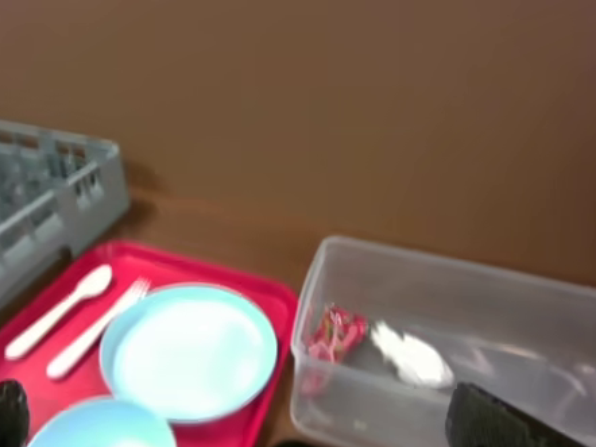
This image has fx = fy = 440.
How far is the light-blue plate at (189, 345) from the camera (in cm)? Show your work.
True size ≈ 17.9 cm
Edge pixels: (117, 318), (265, 384)
Size in the image = √((265 - 117)² + (384 - 318)²) = 162 px
Depth = focal length × true size / size in the image = 440 × 17.9 / 162 = 48.6 cm
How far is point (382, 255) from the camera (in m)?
0.466
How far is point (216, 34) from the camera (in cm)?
58.4
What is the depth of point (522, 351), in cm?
47.7
